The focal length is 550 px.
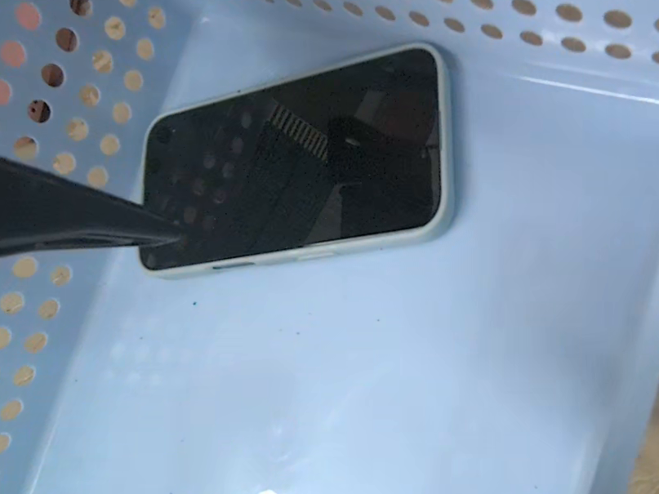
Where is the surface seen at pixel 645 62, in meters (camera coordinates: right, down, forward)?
(0.103, -0.057, 0.167)

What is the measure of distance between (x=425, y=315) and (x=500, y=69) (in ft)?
0.31

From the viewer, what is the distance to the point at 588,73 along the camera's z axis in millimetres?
187

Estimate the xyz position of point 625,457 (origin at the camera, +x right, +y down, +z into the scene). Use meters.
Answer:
(0.058, 0.038, 0.096)

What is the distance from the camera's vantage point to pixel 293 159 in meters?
0.24

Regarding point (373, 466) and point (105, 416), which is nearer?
point (373, 466)

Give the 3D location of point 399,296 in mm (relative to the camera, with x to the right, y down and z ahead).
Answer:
(29, 18, 213)

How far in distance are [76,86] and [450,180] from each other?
16.4cm

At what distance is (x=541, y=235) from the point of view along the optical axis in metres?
0.19

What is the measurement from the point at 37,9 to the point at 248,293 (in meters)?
0.13

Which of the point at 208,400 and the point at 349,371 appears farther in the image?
the point at 208,400

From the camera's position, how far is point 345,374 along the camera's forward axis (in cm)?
21.8

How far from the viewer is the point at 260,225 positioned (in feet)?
0.80

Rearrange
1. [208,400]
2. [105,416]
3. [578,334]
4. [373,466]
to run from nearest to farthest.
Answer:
1. [578,334]
2. [373,466]
3. [208,400]
4. [105,416]

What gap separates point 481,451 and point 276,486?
0.09 meters

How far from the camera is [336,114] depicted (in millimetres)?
236

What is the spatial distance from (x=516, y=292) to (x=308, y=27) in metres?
0.15

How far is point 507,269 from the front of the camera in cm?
19.4

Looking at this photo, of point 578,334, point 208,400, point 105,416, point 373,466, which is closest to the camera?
point 578,334

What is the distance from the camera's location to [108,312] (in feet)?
0.95

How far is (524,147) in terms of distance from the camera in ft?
0.66

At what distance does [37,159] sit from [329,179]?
0.12 meters

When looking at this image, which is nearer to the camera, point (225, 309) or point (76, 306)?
point (225, 309)
